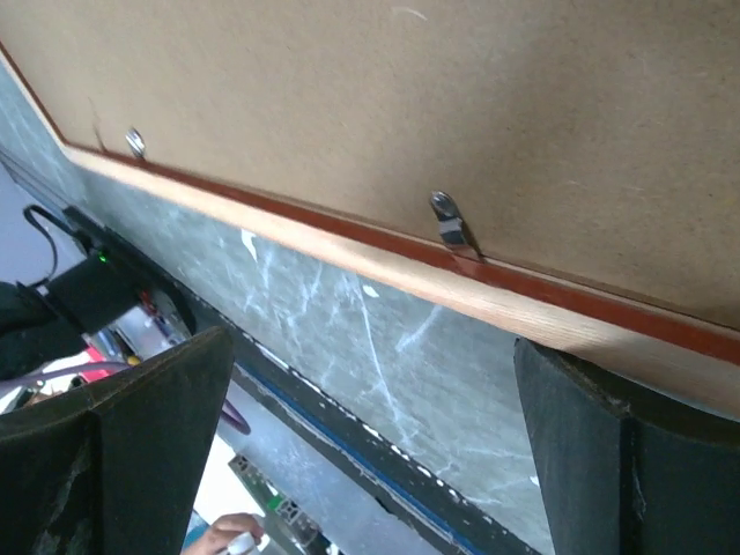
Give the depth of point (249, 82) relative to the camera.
6.5 in
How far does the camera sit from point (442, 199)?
5.3 in
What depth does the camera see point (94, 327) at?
18.2 in
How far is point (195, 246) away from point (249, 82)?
7.2 in
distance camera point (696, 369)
3.8 in
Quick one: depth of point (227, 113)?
7.3 in
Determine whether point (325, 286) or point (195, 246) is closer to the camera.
Point (325, 286)
